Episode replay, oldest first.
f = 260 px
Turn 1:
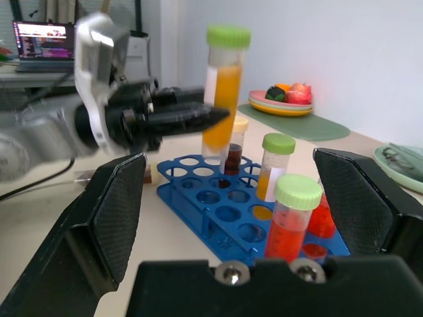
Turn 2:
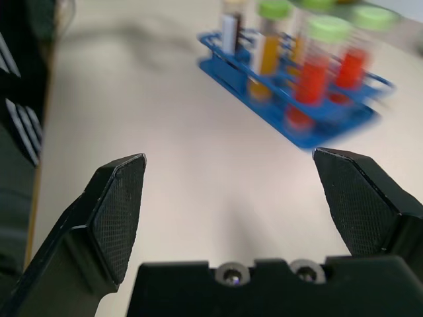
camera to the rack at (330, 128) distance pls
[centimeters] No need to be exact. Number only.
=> 29
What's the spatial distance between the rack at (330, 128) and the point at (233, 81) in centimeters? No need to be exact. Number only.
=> 13
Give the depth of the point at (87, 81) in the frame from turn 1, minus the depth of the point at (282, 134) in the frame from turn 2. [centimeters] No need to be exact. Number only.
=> -9
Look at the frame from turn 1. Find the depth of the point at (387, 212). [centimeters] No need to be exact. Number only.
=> 6
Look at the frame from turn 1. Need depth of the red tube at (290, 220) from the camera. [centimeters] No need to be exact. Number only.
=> 19
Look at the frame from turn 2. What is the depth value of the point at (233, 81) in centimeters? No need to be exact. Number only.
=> 34
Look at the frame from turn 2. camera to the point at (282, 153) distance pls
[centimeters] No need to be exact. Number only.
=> 27
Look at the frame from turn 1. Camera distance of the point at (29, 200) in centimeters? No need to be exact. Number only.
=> 34
